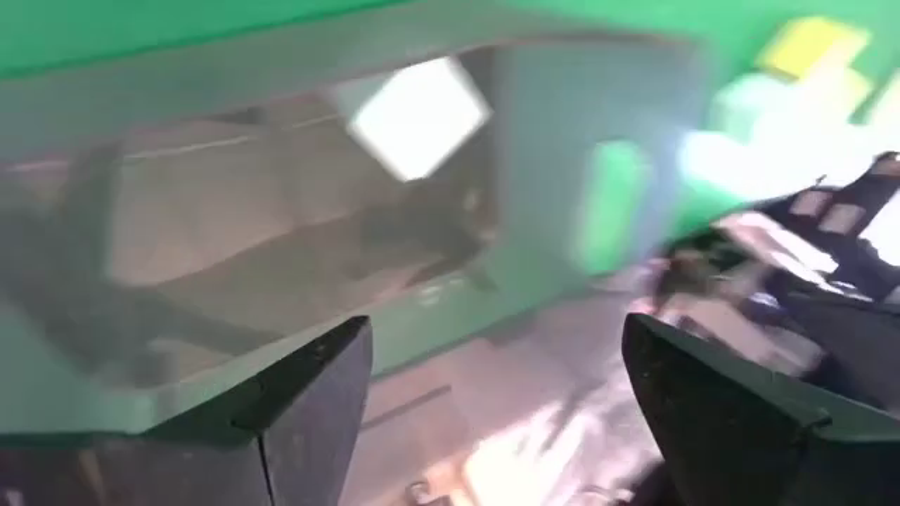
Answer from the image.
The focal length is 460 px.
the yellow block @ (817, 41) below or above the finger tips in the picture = above
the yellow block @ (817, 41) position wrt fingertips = right 7 in, up 3 in and forward 7 in
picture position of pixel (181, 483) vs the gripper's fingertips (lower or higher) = lower
